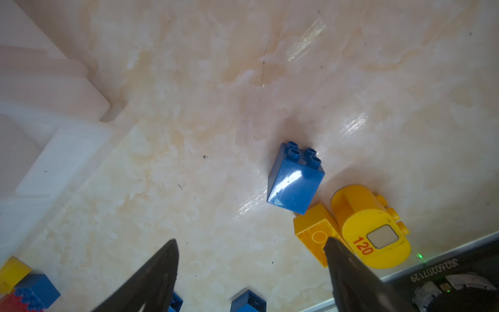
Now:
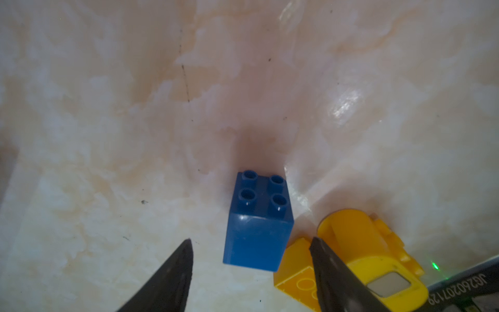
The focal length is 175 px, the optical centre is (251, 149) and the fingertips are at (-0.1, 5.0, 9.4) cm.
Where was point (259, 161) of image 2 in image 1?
[299, 136]
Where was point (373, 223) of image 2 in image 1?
[375, 197]
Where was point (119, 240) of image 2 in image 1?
[174, 188]
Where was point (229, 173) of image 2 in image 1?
[275, 142]
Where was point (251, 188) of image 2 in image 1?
[296, 150]
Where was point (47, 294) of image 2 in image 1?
[94, 231]
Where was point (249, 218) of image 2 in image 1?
[295, 166]
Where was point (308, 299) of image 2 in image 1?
[318, 252]
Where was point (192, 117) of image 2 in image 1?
[260, 97]
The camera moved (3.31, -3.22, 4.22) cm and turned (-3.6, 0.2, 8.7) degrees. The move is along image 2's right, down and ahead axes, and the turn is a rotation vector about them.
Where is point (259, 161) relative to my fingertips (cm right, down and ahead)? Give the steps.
Same point in image 1: (299, 136)
Lens distortion: small
Without the rotation = (299, 136) rotated by (3.6, -0.2, -8.7) degrees = (295, 118)
Parallax in y = 118 - 161 = -43 px
Pixels from centre = 118 - 149 = -31 px
Depth = (focal length * move down - pixels from centre * move ahead) / parallax = (175 * (-3.22) - (-31) * 4.22) / (-43) = (-563.5 - (-130.82)) / (-43) = -432.68 / (-43) = 10.1 cm
Right of the camera = (x - centre x) * depth / focal length = (259 - 251) * 10.1 / 175 = 0.5 cm
Down from the camera = (y - centre y) * depth / focal length = (161 - 149) * 10.1 / 175 = 0.7 cm
From the fingertips = (right, down, depth) - fingertips = (0.5, 0.7, 10.1) - (-0.1, 5.0, 9.4) = (0.6, -4.3, 0.7) cm
Would closing now pinch that exact spot? no
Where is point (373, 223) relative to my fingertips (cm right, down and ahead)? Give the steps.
Same point in image 1: (375, 197)
Lens distortion: small
Without the rotation = (375, 197) rotated by (3.6, -0.2, -8.7) degrees = (378, 166)
Parallax in y = 166 - 223 = -57 px
Pixels from centre = 166 - 149 = 17 px
Depth = (focal length * move down - pixels from centre * move ahead) / parallax = (175 * (-3.22) - 17 * 4.22) / (-57) = (-563.5 - 71.74) / (-57) = -635.24 / (-57) = 11.1 cm
Right of the camera: about 7.7 cm
Down from the camera: about 4.4 cm
From the fingertips = (right, down, depth) - fingertips = (7.7, 4.4, 11.1) - (-0.1, 5.0, 9.4) = (7.8, -0.6, 1.7) cm
Would closing now pinch that exact spot? no
